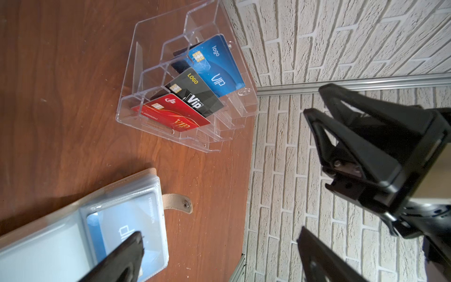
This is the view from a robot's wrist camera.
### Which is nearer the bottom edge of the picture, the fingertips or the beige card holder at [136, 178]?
the fingertips

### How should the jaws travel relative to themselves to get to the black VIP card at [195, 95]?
left: 30 millimeters / up: 54 millimeters / forward: 121 millimeters

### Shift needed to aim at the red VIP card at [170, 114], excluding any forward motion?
left: 61 millimeters / up: 33 millimeters

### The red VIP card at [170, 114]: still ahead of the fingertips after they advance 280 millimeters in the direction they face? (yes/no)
no

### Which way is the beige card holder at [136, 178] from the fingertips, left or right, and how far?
left: 96 millimeters

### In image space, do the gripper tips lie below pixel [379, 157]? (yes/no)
yes

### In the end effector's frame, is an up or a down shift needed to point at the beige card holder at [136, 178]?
down

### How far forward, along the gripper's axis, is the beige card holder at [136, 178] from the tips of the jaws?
81 millimeters

